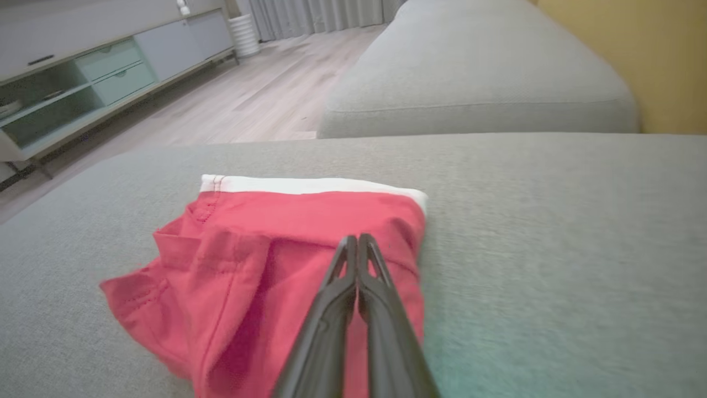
Can you tell how far pixel (69, 127) is from the camera? Tell me briefly.
Answer: 151.8 centimeters, roughly.
Less than 270 centimeters between the lens and pixel (55, 140)?
Answer: Yes
Need the farther of pixel (111, 375) and pixel (570, 324) from the camera. Tell me briefly.
Answer: Pixel (111, 375), it's more distant.
Given pixel (138, 68) and pixel (541, 145), return the one farther from the camera. Tell me briefly.
Answer: Pixel (138, 68) is farther.
